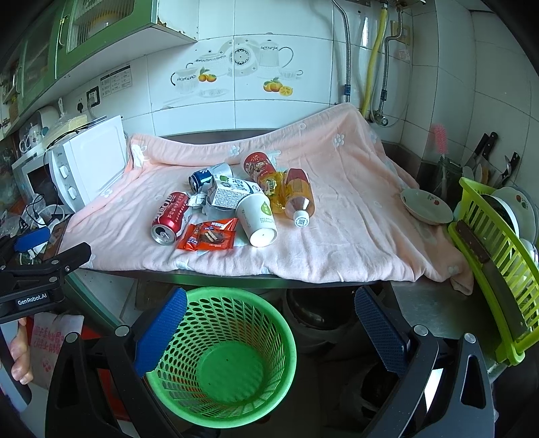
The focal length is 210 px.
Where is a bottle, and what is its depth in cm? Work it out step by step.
Position in the image: (298, 198)
Edge pixels: (283, 199), (312, 195)
Size in pixels = √((312 - 283)² + (199 - 195)²) = 29 px
Actual size ≈ 6.3 cm
Depth = focal length · actual size / size in pixels = 210 · 6.3 / 29 = 45.6 cm
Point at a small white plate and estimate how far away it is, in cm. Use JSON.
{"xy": [423, 206], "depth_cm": 49.7}
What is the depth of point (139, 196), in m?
0.53
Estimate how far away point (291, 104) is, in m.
0.62
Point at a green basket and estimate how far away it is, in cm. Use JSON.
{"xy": [225, 368], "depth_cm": 45.9}
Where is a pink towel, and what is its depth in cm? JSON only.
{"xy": [362, 235], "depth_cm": 41.6}
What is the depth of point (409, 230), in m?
0.42
